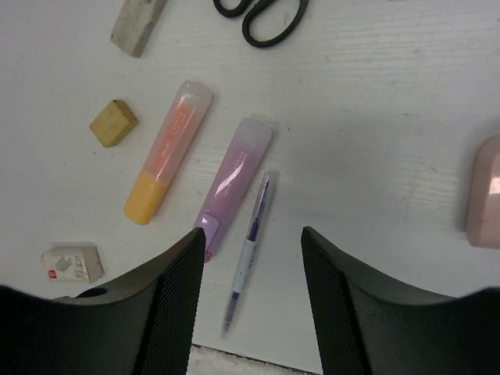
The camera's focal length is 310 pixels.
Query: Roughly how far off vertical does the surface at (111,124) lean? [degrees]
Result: 89°
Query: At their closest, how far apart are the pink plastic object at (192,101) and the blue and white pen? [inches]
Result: 2 inches
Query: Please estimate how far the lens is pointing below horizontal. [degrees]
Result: 67°
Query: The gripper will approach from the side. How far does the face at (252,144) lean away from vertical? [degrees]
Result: 72°
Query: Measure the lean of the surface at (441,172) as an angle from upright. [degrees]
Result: 90°
